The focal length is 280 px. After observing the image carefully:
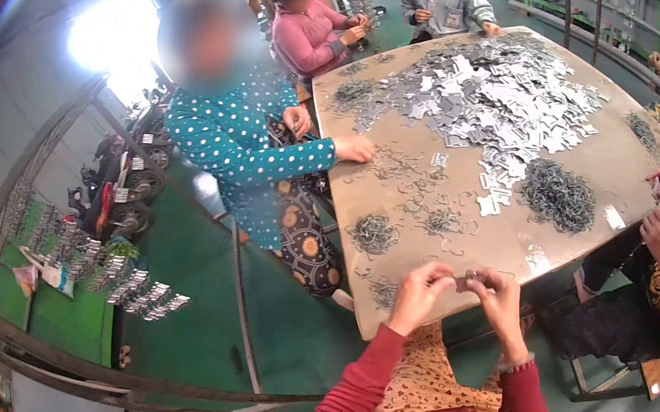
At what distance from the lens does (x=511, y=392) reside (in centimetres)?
27.2

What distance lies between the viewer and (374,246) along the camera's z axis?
61.3 centimetres

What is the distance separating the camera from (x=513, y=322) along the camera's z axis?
0.31 metres

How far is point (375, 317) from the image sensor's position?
522mm

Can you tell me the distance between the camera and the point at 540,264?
0.43m

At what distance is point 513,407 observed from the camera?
25.7 centimetres

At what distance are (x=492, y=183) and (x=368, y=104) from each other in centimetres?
54.6

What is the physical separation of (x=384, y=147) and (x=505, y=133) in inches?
13.75

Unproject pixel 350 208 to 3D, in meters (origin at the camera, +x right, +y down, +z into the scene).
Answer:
(0.052, 0.006, 0.709)

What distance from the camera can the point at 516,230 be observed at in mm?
493

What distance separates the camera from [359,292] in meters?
0.57

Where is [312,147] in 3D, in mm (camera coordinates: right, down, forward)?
(-47, -154, 726)

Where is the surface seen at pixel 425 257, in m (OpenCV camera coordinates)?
(0.198, 0.105, 0.552)

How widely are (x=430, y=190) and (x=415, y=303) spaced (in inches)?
13.66

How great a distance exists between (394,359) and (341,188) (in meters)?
0.49

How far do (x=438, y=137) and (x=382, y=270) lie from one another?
41.8cm

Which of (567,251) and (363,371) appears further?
(567,251)

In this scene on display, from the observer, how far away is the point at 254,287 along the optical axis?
164.9 cm

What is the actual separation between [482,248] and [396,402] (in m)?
0.36
